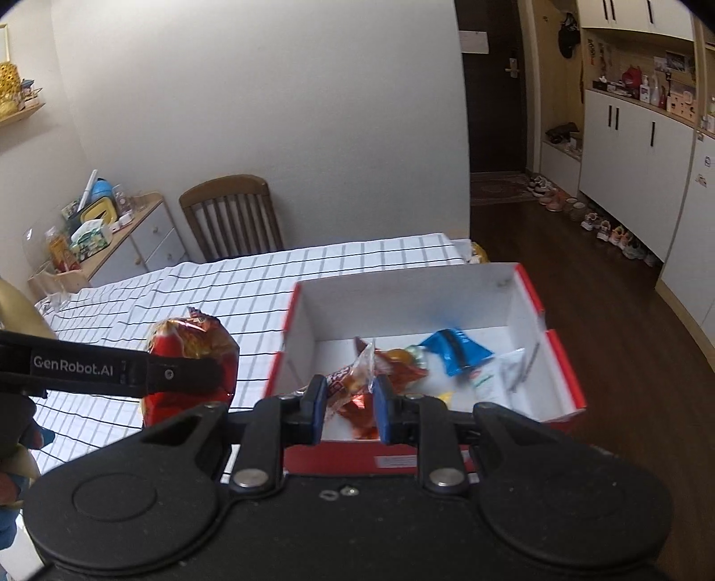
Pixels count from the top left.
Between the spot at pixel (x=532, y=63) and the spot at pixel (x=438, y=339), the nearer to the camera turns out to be the spot at pixel (x=438, y=339).
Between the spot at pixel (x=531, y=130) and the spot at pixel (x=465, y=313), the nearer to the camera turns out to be the spot at pixel (x=465, y=313).
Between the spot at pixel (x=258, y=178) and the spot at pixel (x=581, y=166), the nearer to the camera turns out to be the spot at pixel (x=258, y=178).
